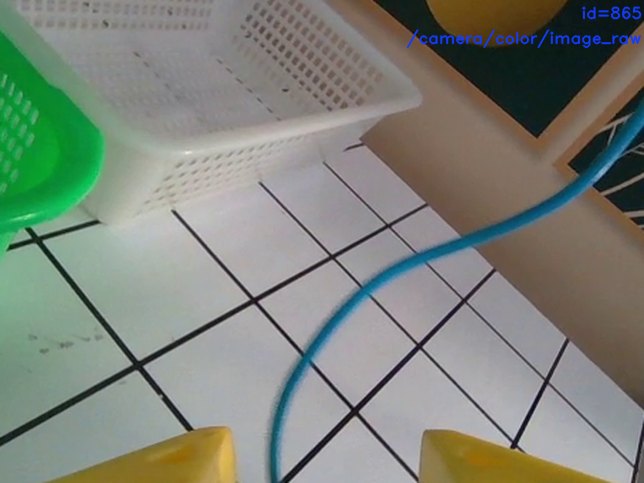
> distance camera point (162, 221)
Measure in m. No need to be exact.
0.39 m
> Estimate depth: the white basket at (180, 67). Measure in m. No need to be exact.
0.54 m
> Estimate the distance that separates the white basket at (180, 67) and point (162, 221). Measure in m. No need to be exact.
0.21 m
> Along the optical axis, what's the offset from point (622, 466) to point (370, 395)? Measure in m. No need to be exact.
-0.09 m
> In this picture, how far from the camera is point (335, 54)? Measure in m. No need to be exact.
0.56 m
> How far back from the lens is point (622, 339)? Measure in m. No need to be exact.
0.60 m
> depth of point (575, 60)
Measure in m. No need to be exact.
0.56 m
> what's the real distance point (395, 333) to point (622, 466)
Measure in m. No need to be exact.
0.23 m
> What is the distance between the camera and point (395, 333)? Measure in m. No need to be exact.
0.44 m
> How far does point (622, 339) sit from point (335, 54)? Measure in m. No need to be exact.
0.43 m
